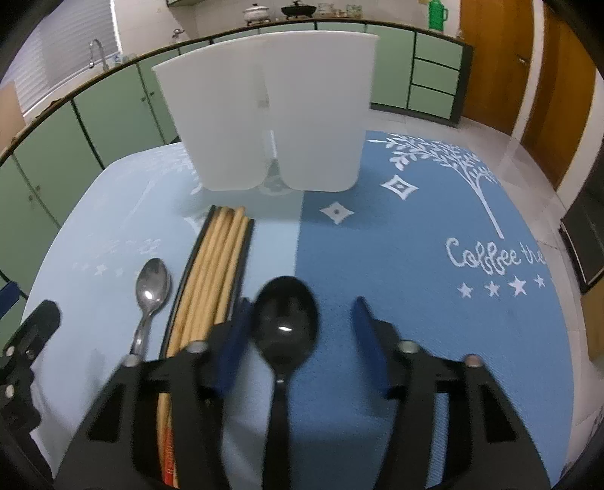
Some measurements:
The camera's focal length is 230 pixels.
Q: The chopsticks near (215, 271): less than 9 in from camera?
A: Yep.
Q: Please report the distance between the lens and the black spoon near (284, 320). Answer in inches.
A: It's roughly 4.1 in from the lens.
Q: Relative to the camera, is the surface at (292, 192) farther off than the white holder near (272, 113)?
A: Yep.
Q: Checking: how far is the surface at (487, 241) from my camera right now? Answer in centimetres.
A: Its depth is about 14.2 cm.
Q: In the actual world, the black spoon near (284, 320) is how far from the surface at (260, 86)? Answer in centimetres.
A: Roughly 13.5 cm in a straight line.
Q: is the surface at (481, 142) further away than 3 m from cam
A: Nope.
